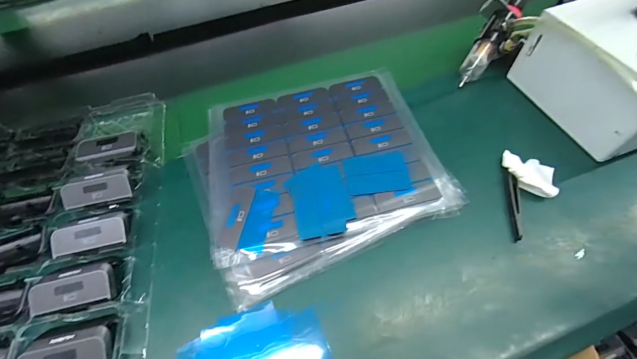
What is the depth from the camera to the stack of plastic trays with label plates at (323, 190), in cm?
38.5
